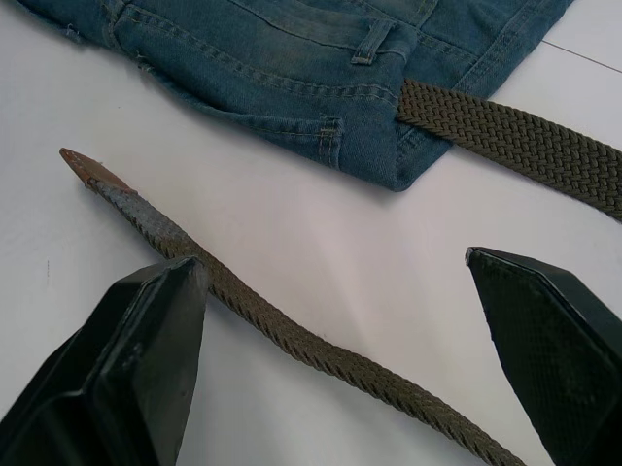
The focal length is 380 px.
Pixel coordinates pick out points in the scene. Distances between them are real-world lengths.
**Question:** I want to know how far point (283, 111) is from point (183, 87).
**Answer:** 6.8 cm.

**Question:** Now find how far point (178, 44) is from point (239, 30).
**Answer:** 3.7 cm.

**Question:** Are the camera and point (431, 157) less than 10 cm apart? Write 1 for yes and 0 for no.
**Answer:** 0

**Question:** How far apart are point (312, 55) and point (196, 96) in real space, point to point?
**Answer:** 7.2 cm.

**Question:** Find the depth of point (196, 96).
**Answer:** 22.3 cm.

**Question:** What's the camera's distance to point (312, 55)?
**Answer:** 22.0 cm.

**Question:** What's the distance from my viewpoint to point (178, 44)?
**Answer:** 22.3 cm.

